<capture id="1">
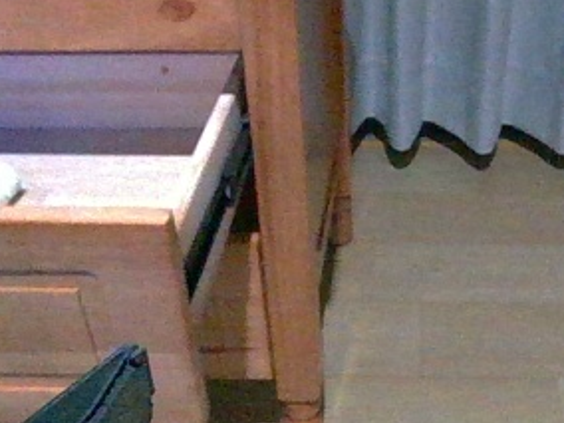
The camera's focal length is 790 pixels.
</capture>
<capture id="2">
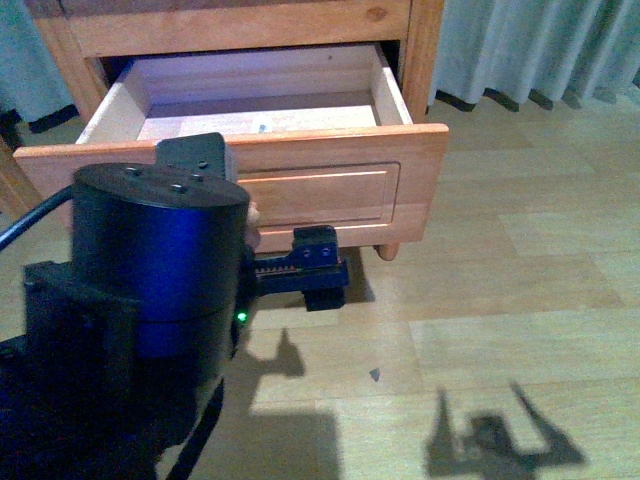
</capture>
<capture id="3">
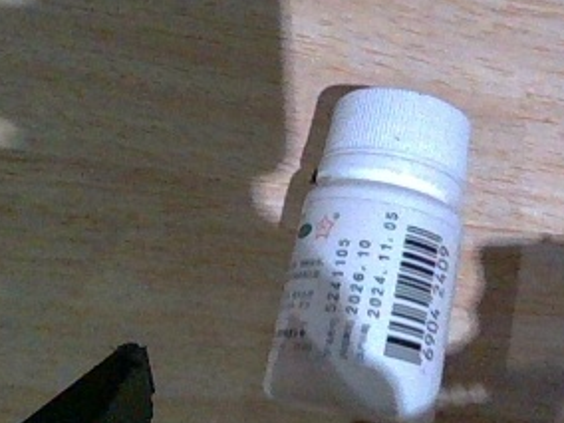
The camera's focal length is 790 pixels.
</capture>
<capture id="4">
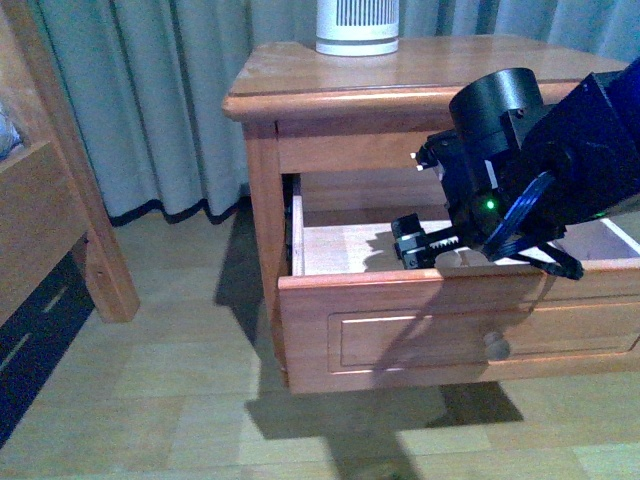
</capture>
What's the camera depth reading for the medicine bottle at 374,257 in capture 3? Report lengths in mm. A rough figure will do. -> 128 mm.
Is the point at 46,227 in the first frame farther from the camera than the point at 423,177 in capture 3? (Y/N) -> Y.
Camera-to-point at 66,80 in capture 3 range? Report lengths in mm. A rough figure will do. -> 162 mm.
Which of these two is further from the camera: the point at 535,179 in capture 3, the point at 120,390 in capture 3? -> The point at 535,179 in capture 3.
